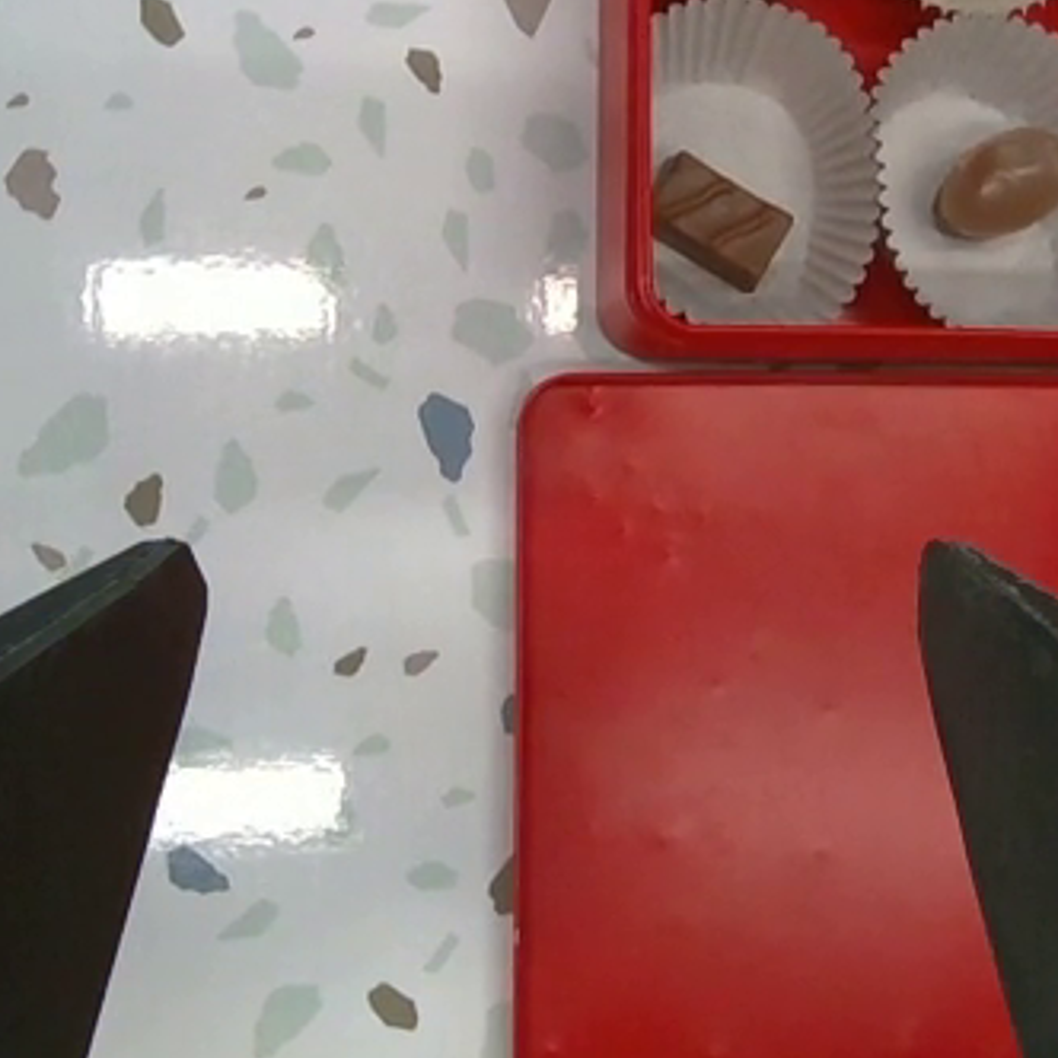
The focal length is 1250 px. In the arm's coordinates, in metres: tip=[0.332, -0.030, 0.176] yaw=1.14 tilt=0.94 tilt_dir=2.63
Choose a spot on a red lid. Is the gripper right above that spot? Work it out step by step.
Red lid: at (747, 906)
Where the gripper would land: (511, 518)
Offset right in the picture ≈ 0.060 m
Offset up in the picture ≈ -0.097 m
Picture right, in the arm's axes = (cos(yaw), sin(yaw)) = (cos(1.14), sin(1.14)) = (0.418, 0.909)
Picture up, in the arm's axes = (-sin(yaw), cos(yaw)) = (-0.909, 0.418)
Move = offset right × picture right + offset up × picture up = 0.060 × (0.418, 0.909) + (-0.097) × (-0.909, 0.418) = (0.113, 0.014) m
New position = tip + move = (0.332, -0.030) + (0.113, 0.014) = (0.445, -0.016) m
Length of the move = √(0.113² + 0.014²) = 0.114 m
Lined up (within 0.02 m)? 0.114 ≥ 0.02, so no
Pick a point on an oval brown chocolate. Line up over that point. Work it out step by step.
Oval brown chocolate: at (1008, 183)
Where the gripper would land: (511, 518)
Offset right in the picture ≈ 0.120 m
Offset up in the picture ≈ 0.083 m
Picture right, in the arm's axes = (cos(yaw), sin(yaw)) = (cos(1.14), sin(1.14)) = (0.418, 0.909)
Picture up, in the arm's axes = (-sin(yaw), cos(yaw)) = (-0.909, 0.418)
Move = offset right × picture right + offset up × picture up = 0.120 × (0.418, 0.909) + 0.083 × (-0.909, 0.418) = (-0.025, 0.144) m
New position = tip + move = (0.332, -0.030) + (-0.025, 0.144) = (0.307, 0.114) m
Length of the move = √((-0.025)² + 0.144²) = 0.146 m
Lined up already (within 0.02 m)? 0.146 ≥ 0.02, so no
